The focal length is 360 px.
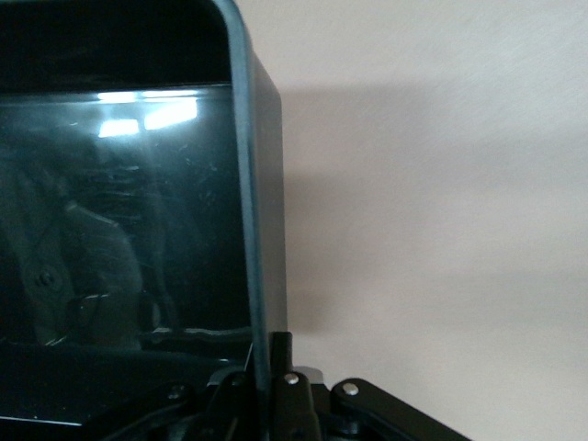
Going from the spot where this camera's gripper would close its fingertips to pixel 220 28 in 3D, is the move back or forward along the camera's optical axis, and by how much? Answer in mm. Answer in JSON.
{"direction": "back", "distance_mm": 62}

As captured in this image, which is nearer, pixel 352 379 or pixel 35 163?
pixel 352 379

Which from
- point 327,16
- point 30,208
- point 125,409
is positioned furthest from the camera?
point 30,208

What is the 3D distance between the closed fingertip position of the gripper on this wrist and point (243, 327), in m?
0.090

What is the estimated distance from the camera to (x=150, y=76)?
195mm

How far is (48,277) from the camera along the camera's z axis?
26.1 cm

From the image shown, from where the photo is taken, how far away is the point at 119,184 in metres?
0.236

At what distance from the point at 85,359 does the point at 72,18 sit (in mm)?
241

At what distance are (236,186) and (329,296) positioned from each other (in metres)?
0.107

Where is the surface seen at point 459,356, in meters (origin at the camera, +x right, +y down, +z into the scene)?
(0.118, 0.097, 0.256)

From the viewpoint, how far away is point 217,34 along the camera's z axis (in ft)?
0.422

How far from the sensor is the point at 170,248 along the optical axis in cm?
24.6

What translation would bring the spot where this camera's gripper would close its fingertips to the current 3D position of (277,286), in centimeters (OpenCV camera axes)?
(0.3, -3.2, -1.0)

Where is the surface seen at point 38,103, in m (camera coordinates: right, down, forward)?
(-0.163, -0.075, 0.223)

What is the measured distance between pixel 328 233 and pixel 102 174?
15.8 cm

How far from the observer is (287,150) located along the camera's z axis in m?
0.244

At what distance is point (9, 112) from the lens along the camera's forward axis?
22.6 centimetres

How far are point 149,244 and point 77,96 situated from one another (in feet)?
0.342

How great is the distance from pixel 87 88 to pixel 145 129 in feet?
0.132

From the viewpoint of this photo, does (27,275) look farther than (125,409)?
Yes

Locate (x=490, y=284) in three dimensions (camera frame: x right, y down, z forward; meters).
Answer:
(0.132, 0.042, 0.240)

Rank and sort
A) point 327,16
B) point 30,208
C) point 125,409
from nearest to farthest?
point 125,409
point 327,16
point 30,208

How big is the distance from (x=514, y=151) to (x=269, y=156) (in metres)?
0.171

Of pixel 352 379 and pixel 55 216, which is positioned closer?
pixel 352 379

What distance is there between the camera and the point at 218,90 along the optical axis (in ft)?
0.691

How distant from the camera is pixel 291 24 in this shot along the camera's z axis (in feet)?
0.742

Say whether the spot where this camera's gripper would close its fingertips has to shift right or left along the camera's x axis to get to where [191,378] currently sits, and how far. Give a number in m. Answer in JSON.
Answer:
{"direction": "left", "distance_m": 0.063}
